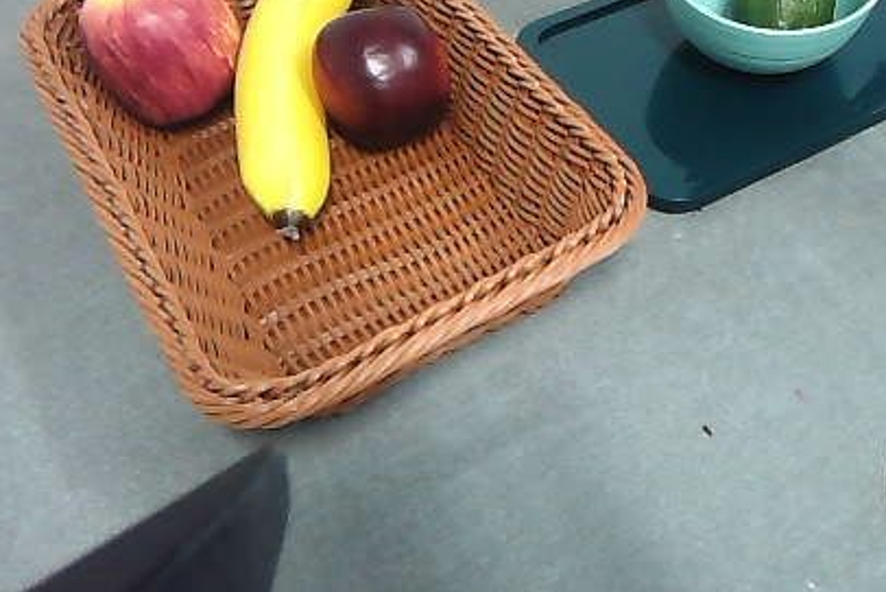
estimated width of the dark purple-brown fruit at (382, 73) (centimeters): 5.9
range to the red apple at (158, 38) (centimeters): 46.3
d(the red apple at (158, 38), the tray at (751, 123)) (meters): 0.293
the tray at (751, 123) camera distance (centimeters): 52.1
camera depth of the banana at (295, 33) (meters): 0.489
